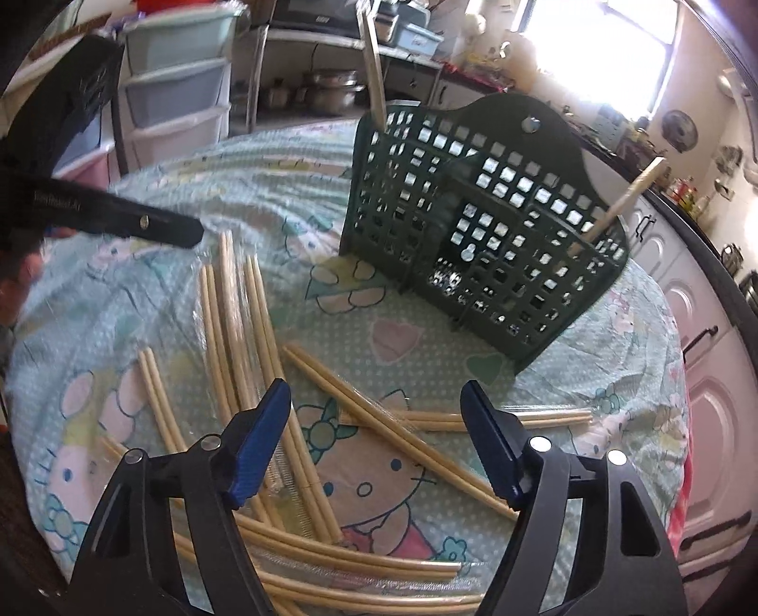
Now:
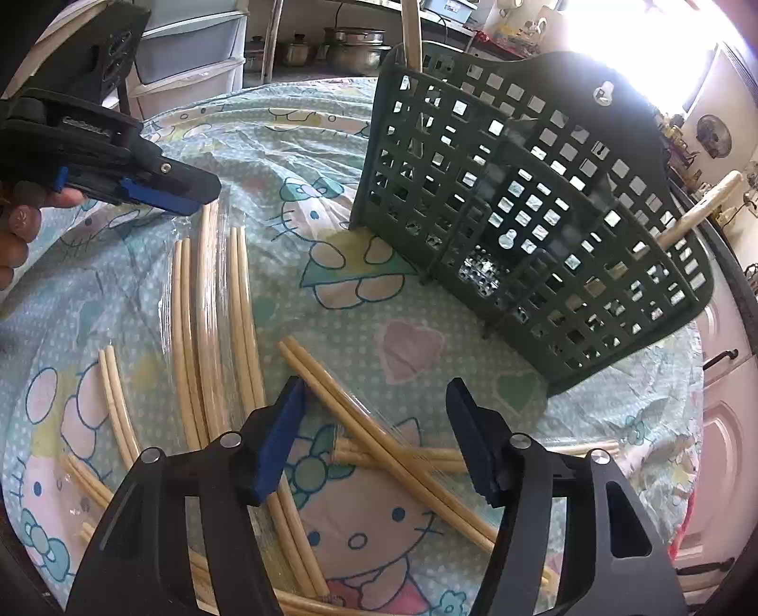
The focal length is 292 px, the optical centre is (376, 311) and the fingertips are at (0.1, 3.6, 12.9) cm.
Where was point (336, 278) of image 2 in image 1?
[332, 291]
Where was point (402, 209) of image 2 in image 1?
[380, 235]
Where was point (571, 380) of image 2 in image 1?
[531, 356]
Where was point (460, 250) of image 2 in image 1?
[426, 262]
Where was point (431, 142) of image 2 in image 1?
[397, 182]
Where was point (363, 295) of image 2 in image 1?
[354, 303]
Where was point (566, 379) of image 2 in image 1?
[527, 356]
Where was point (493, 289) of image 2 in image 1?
[454, 289]
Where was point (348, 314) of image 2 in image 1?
[345, 316]
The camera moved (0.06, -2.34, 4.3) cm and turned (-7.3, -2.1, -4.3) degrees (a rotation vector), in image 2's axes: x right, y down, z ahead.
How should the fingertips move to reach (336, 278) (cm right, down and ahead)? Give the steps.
Match in image 1: (332, 291)
Lens distortion: small
With the camera's turn undone = (332, 291) rotated by (7.3, 2.1, 4.3) degrees = (345, 250)
Shift in y = 250 − 278 = -28 px
Pixels from centre = 250 − 311 = -61 px
Depth = (focal length × move down − pixels from centre × move ahead) ÷ shift = (292 × (-2.34) − (-61) × 4.3) ÷ (-28) = (-683.28 − (-262.3)) ÷ (-28) = -420.98 ÷ (-28) = 15.0 cm
Right of the camera = (x − centre x) × depth ÷ focal length = (336 − 376) × 15.0 ÷ 292 = -2.1 cm
Down from the camera = (y − centre y) × depth ÷ focal length = (278 − 311) × 15.0 ÷ 292 = -1.7 cm
From the fingertips = (right, down, depth) − fingertips = (-2.1, -1.7, 15.0) − (0.1, 3.6, 12.9) = (-2.2, -5.3, 2.1) cm
Between the fingers? no
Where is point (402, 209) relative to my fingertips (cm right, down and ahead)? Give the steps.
Match in image 1: (380, 235)
Lens distortion: too large to triangulate
Estimated depth ≈ 15.3 cm
Right of the camera ≈ 1.4 cm
Down from the camera ≈ -5.6 cm
From the fingertips = (right, down, depth) − fingertips = (1.4, -5.6, 15.3) − (0.1, 3.6, 12.9) = (1.3, -9.2, 2.4) cm
Between the fingers? no
